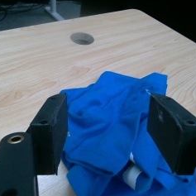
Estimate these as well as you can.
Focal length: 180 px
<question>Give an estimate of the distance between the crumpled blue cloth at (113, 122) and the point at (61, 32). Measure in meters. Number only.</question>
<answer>0.256</answer>
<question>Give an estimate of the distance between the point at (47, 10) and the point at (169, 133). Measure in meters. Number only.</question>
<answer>1.982</answer>
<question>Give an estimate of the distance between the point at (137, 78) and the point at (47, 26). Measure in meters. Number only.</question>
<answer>0.246</answer>
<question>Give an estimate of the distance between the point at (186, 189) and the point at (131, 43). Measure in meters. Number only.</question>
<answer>0.296</answer>
